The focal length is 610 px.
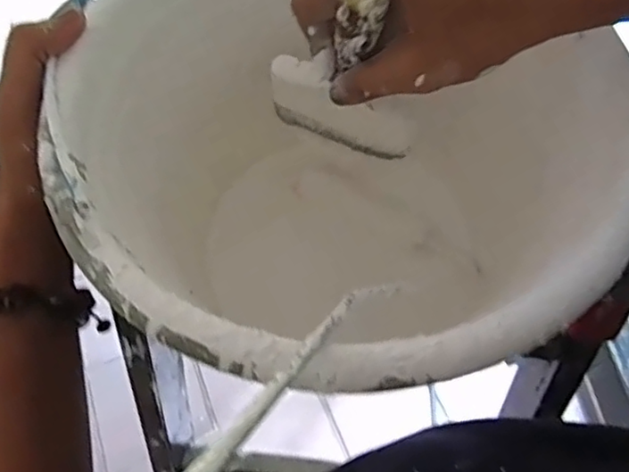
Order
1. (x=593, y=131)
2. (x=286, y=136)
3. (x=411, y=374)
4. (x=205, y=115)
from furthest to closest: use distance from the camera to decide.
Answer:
(x=286, y=136) → (x=205, y=115) → (x=593, y=131) → (x=411, y=374)

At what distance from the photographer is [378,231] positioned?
1.644 feet

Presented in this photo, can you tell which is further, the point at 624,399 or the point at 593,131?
the point at 624,399

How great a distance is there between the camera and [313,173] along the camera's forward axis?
0.496 meters

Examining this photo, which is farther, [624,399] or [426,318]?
[624,399]

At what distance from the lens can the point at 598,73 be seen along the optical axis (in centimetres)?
32.4

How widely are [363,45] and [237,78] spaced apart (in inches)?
5.80

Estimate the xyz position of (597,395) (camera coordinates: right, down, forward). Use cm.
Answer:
(99.1, 54.7, 219.7)

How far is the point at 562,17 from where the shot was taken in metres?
0.255

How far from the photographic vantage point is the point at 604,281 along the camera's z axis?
254 millimetres

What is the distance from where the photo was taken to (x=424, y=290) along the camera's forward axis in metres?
0.491

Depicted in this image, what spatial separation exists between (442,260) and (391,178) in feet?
0.250

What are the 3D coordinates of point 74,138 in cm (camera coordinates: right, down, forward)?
(-11.3, -4.7, 28.8)

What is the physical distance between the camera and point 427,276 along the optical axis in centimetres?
49.0

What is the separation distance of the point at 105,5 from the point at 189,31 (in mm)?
67

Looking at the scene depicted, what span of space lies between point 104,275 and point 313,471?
48.1 cm

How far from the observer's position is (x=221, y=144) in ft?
1.579

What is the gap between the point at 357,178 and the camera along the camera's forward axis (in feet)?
1.619

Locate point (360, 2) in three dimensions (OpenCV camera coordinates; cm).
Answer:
(2.1, -10.5, 26.3)

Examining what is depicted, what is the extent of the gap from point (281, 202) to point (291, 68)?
155mm

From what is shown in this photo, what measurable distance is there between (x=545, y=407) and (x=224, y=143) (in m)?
0.319

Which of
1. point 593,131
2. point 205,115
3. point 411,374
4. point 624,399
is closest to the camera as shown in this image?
point 411,374

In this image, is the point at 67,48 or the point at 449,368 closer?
the point at 449,368
